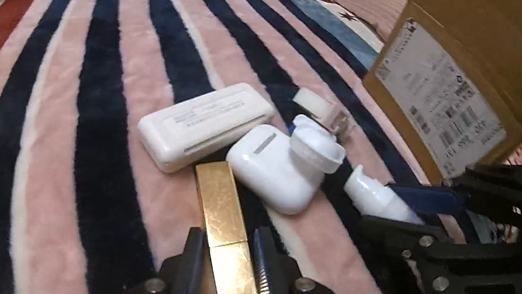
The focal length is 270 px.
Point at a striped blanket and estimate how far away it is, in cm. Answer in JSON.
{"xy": [27, 196], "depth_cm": 10.8}
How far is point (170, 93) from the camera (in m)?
0.174
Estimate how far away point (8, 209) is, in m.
0.101
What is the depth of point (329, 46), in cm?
27.9
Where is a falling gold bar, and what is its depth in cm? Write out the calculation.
Pixel: (231, 261)
Edges: (210, 258), (248, 251)
Apparent span = sqrt((248 - 210)^2 + (258 - 251)^2) = 39 px
True span: about 1.6 cm
Distance from the camera = focal length * true span / apparent span = 270 * 1.6 / 39 = 11.1 cm
